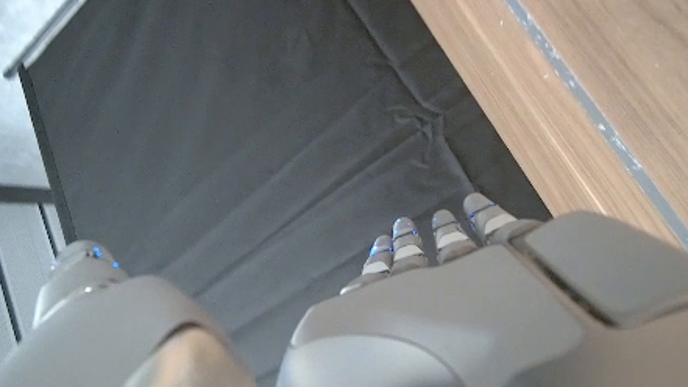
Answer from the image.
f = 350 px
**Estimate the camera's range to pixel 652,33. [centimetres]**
17.0 cm.

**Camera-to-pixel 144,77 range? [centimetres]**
74.0 cm.

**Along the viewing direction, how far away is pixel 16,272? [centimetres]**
121.7 cm.

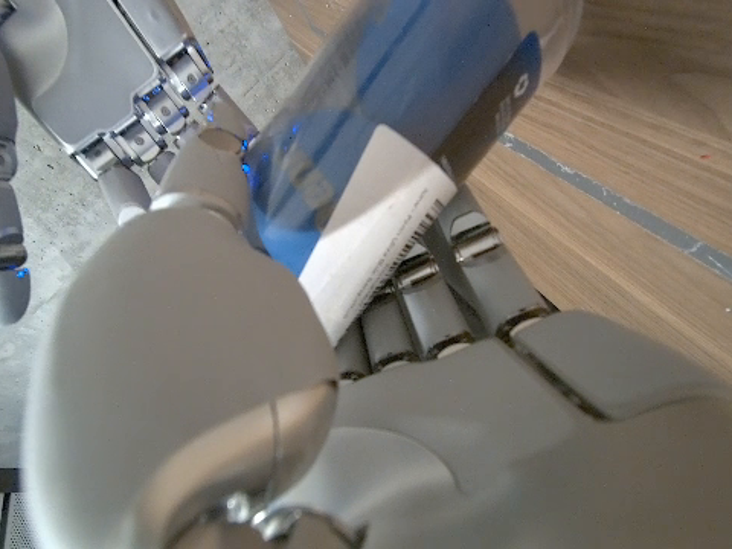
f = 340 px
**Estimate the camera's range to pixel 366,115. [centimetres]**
8.7 cm.

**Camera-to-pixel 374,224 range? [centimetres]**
9.1 cm.

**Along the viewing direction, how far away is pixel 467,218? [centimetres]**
11.0 cm.

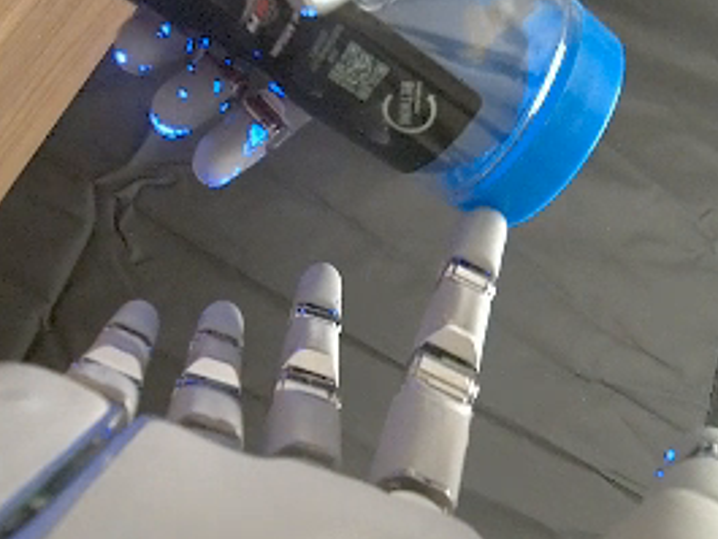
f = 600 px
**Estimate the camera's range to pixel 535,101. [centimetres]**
16.1 cm.

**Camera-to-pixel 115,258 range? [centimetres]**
54.6 cm.

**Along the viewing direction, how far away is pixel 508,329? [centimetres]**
68.9 cm.

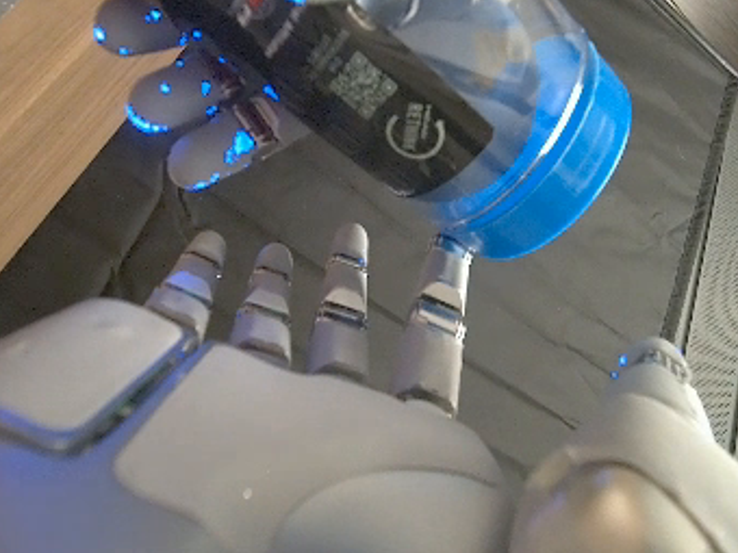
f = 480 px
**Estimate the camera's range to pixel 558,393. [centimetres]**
70.0 cm.

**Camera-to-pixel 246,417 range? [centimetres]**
6.8 cm.

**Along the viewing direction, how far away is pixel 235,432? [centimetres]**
6.6 cm.

